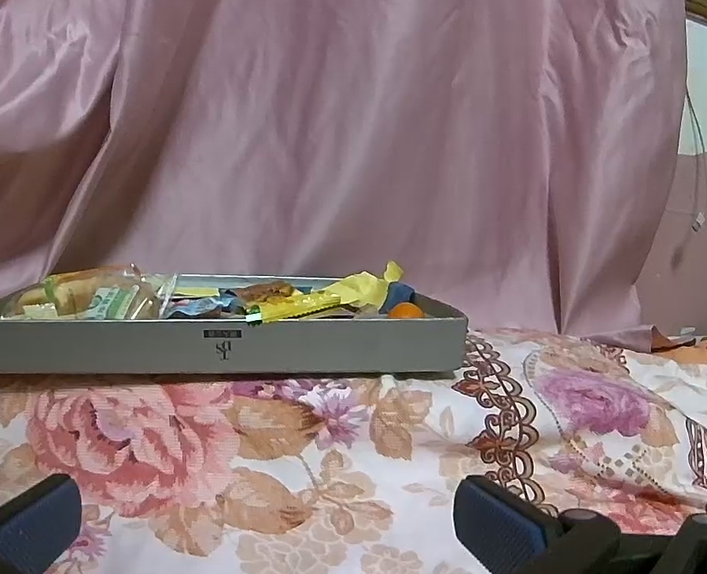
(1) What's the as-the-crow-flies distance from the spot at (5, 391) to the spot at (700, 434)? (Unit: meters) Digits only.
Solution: 0.502
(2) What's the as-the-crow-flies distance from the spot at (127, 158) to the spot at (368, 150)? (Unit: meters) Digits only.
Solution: 0.254
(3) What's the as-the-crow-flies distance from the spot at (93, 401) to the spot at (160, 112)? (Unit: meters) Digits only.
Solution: 0.382
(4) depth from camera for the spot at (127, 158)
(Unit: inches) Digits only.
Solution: 22.5
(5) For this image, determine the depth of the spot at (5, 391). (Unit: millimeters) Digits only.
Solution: 342
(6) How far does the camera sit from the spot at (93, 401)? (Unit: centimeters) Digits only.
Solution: 34.4
